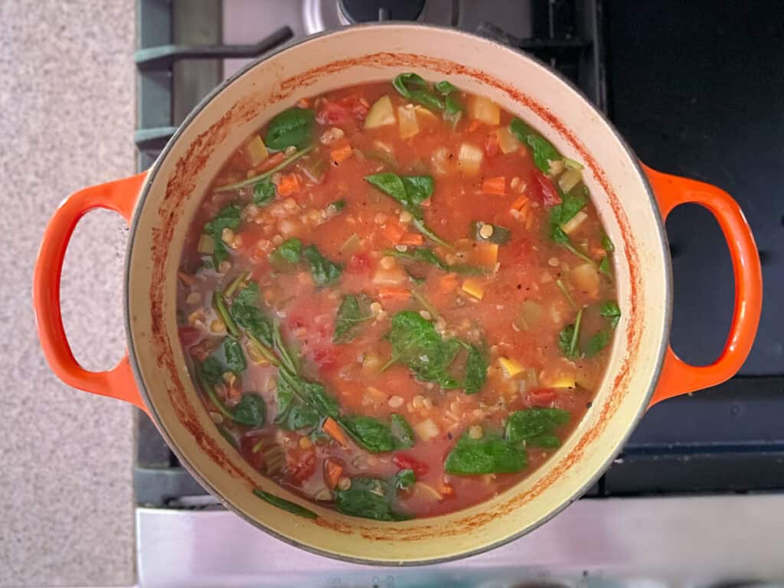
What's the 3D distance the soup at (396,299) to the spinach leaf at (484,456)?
9.4 cm

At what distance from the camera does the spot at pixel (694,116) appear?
55.8 cm

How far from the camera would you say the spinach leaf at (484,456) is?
55.6 cm

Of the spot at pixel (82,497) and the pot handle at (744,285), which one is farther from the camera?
the spot at pixel (82,497)

